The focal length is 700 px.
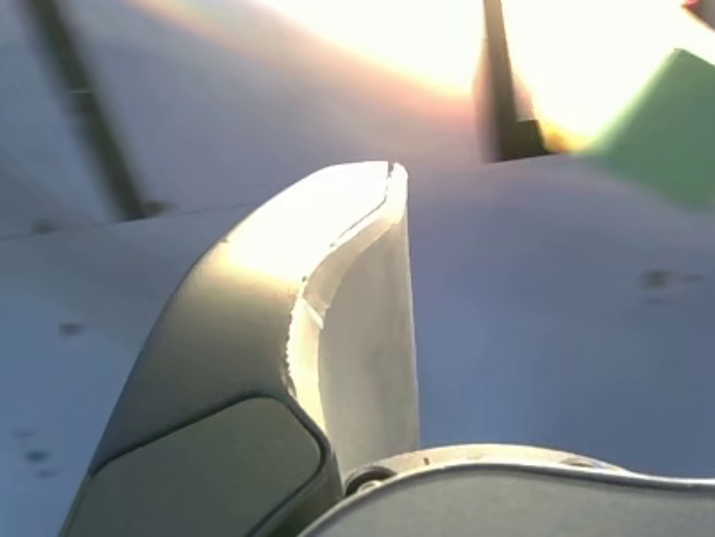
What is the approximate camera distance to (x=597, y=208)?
0.327 m

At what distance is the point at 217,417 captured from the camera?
2.89 inches

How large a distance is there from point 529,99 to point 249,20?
0.126 meters

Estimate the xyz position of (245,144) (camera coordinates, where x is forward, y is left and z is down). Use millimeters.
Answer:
(329, 52, -59)

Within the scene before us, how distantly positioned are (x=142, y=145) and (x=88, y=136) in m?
0.026

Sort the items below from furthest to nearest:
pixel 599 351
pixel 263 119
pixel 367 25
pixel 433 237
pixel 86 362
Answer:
1. pixel 86 362
2. pixel 599 351
3. pixel 433 237
4. pixel 263 119
5. pixel 367 25

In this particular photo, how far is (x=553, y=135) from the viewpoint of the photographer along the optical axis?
1.013 feet

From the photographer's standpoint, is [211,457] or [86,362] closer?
[211,457]

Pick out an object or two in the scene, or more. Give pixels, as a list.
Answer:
- green cube (692, 124)

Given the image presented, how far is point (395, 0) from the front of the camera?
0.935 feet

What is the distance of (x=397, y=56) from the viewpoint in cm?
29.8

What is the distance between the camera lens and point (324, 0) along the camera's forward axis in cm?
28.8

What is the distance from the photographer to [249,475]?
6.8 cm

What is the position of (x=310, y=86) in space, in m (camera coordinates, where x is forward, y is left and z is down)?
(0.310, 0.021, -0.081)

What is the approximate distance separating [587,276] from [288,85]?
0.572ft

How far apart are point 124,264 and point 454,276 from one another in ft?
0.571

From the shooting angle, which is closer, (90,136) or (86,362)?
(90,136)

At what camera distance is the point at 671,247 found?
334mm
